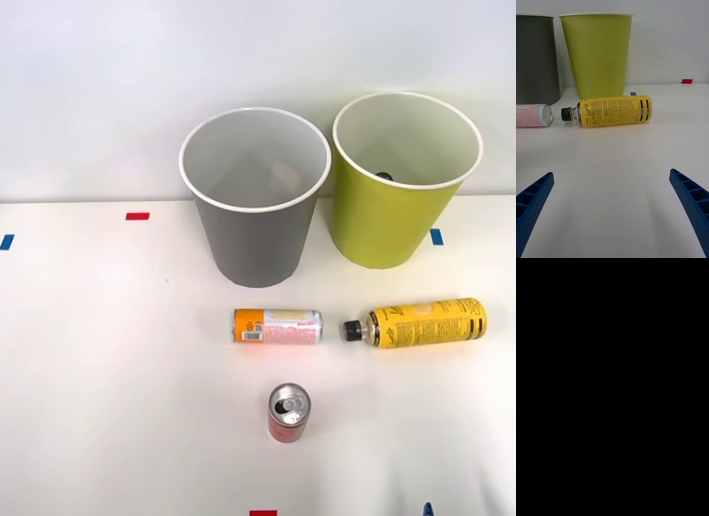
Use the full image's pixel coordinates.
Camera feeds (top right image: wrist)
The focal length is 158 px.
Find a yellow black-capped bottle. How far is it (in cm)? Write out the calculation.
Location: (609, 110)
Endpoints: (561, 115), (651, 108)
Size in the image = √((651 - 561)² + (115 - 108)²) = 90 px
Actual size ≈ 20.3 cm
Distance from the camera = focal length × actual size / size in the image = 158 × 20.3 / 90 = 35.6 cm
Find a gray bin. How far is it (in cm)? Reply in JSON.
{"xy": [535, 61], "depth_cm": 39.6}
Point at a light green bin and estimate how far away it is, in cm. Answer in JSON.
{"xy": [598, 55], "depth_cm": 41.0}
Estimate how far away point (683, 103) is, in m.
0.485
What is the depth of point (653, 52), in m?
0.570
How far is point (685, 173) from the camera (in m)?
0.259
